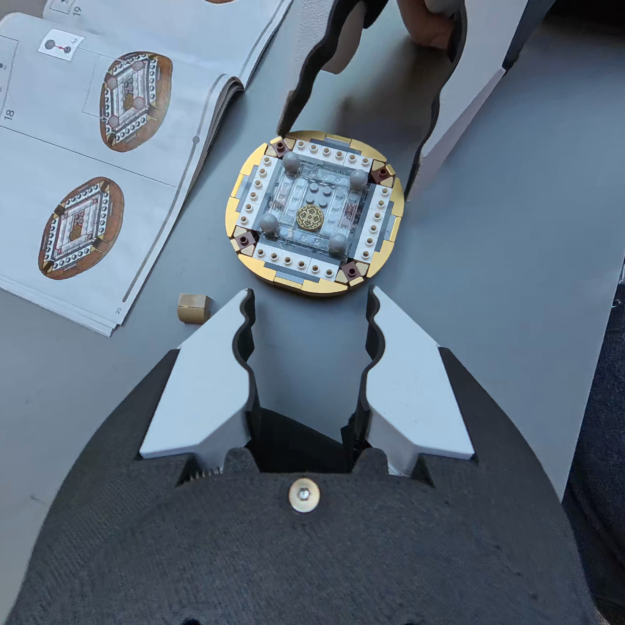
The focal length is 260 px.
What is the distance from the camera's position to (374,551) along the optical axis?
4.3cm

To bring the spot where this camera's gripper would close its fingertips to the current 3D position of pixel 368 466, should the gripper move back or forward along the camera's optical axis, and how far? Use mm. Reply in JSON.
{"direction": "back", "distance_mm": 95}

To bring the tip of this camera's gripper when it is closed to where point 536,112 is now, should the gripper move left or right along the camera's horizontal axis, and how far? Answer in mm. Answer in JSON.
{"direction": "right", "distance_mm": 153}

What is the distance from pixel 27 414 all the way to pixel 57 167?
0.162 metres

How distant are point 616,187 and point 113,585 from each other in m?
0.284

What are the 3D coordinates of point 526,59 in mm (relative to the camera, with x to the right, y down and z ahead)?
(153, -180, 187)

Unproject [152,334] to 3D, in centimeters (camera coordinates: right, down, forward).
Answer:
(-9.7, 1.3, 16.0)

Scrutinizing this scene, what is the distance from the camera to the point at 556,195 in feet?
0.550

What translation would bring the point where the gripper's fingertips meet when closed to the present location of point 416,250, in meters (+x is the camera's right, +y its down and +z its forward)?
(0.066, -0.024, 0.011)

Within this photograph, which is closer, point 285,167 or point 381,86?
point 285,167

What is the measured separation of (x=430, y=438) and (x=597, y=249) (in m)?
0.188

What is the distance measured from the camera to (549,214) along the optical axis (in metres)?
0.165

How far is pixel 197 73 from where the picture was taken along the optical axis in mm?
172

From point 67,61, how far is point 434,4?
0.787 feet

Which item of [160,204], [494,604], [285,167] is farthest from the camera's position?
[160,204]

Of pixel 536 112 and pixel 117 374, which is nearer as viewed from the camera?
pixel 117 374

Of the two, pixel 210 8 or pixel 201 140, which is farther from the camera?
pixel 210 8

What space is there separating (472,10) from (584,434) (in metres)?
0.233

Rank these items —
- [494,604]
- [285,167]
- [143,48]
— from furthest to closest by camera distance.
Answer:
1. [143,48]
2. [285,167]
3. [494,604]

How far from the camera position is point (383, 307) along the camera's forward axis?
0.113 meters

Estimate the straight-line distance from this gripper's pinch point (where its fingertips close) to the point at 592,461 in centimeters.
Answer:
20.3

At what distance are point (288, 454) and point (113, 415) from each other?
0.306 feet

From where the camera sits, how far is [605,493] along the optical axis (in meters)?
0.161

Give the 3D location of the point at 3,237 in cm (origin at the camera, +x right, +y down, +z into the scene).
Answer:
(-20.4, -4.9, 17.3)

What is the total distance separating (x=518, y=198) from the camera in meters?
0.168

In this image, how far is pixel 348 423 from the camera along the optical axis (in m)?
0.147

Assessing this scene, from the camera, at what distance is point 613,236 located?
0.161 metres
